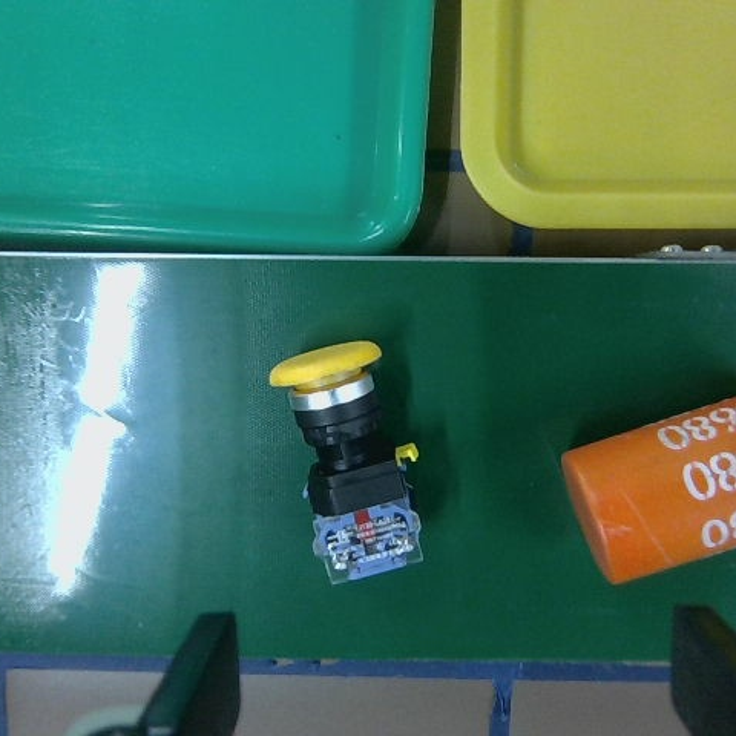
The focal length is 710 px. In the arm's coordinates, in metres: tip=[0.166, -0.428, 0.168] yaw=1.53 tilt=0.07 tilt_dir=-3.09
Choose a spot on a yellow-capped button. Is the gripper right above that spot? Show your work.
Yellow-capped button: at (327, 367)
Spot straight below the gripper: (432, 513)
Offset right in the image ≈ -0.033 m
Offset up in the image ≈ 0.057 m
Image right, in the arm's axes = (cos(yaw), sin(yaw)) = (cos(1.53), sin(1.53)) = (0.041, 0.999)
Image up, in the arm's axes = (-sin(yaw), cos(yaw)) = (-0.999, 0.041)
Move = offset right × image right + offset up × image up = -0.033 × (0.041, 0.999) + 0.057 × (-0.999, 0.041) = (-0.058, -0.031) m
New position = tip + move = (0.166, -0.428) + (-0.058, -0.031) = (0.108, -0.459) m
Length of the move = √((-0.058)² + (-0.031)²) = 0.066 m
Lined up (within 0.02 m)? 0.066 ≥ 0.02, so no
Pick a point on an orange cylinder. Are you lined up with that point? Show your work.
Orange cylinder: at (722, 476)
Spot straight below the gripper: (432, 513)
Offset right in the image ≈ 0.087 m
Offset up in the image ≈ 0.021 m
Image right, in the arm's axes = (cos(yaw), sin(yaw)) = (cos(1.53), sin(1.53)) = (0.041, 0.999)
Image up, in the arm's axes = (-sin(yaw), cos(yaw)) = (-0.999, 0.041)
Move = offset right × image right + offset up × image up = 0.087 × (0.041, 0.999) + 0.021 × (-0.999, 0.041) = (-0.017, 0.088) m
New position = tip + move = (0.166, -0.428) + (-0.017, 0.088) = (0.149, -0.340) m
Length of the move = √((-0.017)² + 0.088²) = 0.090 m
Lined up (within 0.02 m)? 0.090 ≥ 0.02, so no
